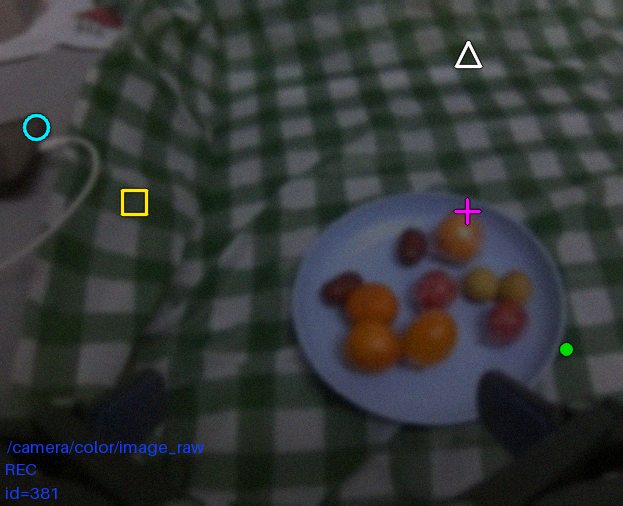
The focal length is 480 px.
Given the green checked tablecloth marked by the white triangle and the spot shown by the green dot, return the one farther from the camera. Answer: the green checked tablecloth marked by the white triangle
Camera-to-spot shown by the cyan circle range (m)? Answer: ~0.299 metres
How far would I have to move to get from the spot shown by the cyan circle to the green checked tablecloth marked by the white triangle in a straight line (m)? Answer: ~0.480 metres
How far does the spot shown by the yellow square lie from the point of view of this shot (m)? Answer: ~0.351 metres
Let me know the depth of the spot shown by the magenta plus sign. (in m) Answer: ~0.382 metres
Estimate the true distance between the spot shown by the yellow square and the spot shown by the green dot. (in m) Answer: ~0.344 metres
